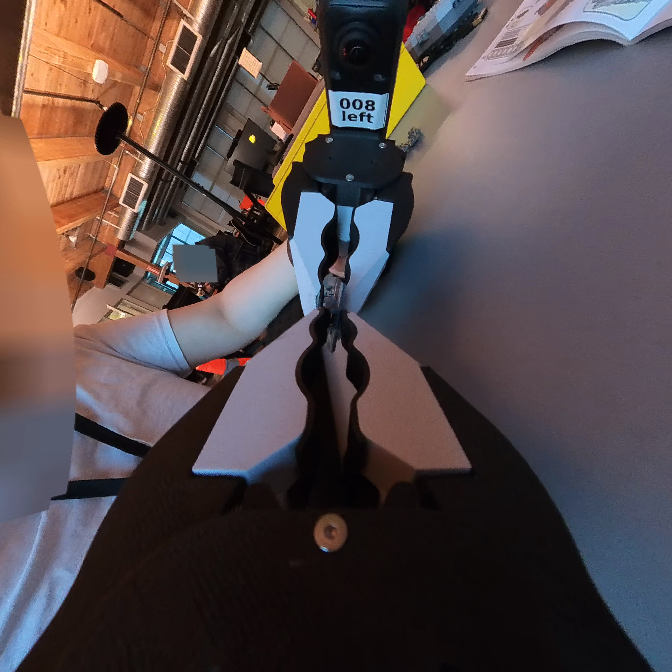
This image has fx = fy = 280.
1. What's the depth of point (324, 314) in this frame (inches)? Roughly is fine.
5in.
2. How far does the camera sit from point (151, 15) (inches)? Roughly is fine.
166in.
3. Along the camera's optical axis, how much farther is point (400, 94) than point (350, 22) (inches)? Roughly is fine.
10in.
